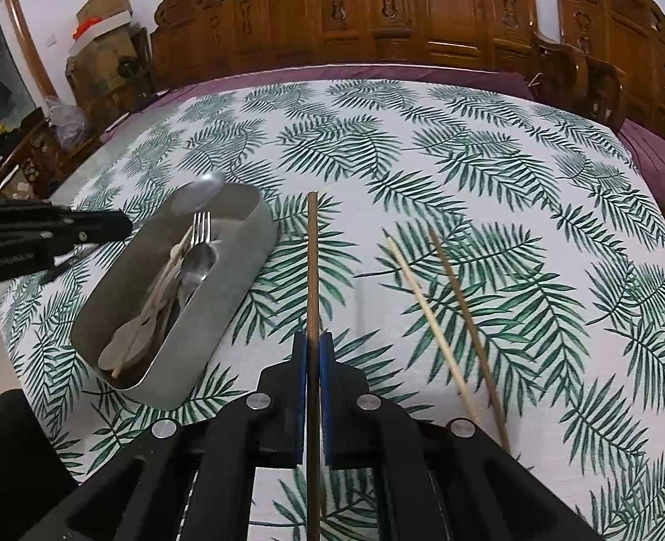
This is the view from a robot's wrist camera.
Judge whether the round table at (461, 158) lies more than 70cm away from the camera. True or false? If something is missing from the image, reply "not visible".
false
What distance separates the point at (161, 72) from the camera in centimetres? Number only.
141.7
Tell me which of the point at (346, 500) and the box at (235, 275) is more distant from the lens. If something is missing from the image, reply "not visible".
box at (235, 275)
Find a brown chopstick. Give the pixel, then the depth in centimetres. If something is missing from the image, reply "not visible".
(471, 325), 20.5cm
